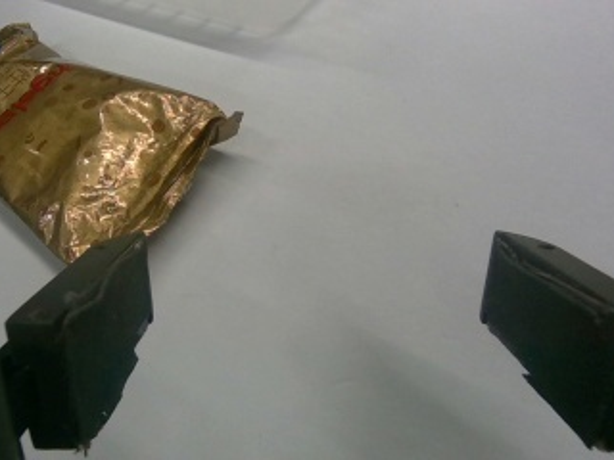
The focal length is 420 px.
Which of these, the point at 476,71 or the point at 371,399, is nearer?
the point at 371,399

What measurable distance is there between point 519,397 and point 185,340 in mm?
112

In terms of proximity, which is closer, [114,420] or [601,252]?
[114,420]

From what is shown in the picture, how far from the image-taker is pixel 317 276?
159 mm

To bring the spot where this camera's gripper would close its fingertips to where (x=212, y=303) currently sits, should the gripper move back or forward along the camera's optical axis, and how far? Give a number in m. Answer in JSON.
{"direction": "forward", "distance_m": 0.042}

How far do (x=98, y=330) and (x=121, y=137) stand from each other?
0.119 m

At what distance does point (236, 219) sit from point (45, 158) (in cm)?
8.2

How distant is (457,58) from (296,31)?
0.306 ft

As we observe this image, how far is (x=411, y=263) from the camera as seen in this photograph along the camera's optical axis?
161 millimetres

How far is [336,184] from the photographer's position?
18.3 centimetres

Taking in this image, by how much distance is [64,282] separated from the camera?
0.231ft

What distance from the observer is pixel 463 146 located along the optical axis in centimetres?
19.1

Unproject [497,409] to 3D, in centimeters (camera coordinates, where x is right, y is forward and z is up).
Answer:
(5.9, 13.3, -5.6)

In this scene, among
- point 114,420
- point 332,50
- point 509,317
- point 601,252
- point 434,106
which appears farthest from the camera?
point 332,50

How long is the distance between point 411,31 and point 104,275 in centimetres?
22.9

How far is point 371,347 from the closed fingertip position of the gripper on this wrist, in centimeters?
4.9

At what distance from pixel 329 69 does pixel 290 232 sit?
0.106 metres

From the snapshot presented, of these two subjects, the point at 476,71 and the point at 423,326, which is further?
the point at 476,71

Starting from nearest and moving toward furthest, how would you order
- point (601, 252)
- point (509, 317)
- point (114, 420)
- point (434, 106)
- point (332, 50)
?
point (509, 317), point (114, 420), point (601, 252), point (434, 106), point (332, 50)

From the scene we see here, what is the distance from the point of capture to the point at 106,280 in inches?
2.85

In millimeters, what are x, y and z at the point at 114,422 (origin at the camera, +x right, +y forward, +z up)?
(-64, 133, -64)

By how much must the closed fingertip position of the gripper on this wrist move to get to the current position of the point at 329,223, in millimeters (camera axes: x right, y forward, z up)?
(7, 59, 11)

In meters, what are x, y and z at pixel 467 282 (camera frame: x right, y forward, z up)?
(0.058, 0.155, -0.019)

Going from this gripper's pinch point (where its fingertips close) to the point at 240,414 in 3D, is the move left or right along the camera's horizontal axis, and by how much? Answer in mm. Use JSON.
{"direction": "left", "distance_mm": 23}

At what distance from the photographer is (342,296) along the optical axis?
0.154 metres

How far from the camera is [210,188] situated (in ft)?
0.605

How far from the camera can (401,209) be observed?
0.174 m
